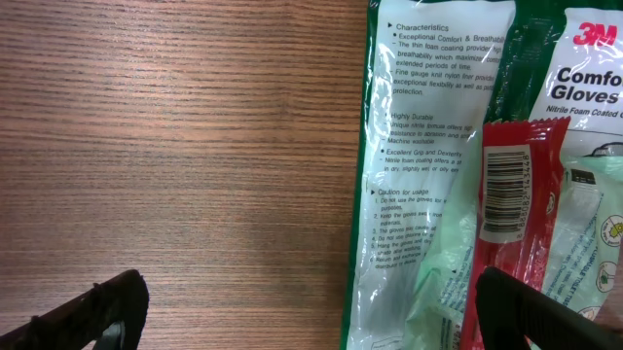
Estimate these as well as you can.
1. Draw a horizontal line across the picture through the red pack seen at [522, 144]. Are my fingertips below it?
yes
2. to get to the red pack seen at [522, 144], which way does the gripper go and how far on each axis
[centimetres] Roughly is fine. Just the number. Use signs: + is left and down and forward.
[-7, -4, +2]
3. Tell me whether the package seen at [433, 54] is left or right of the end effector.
right
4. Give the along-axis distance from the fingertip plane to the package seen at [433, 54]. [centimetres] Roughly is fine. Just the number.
6
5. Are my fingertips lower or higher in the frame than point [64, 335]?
higher
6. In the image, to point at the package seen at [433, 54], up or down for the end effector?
up
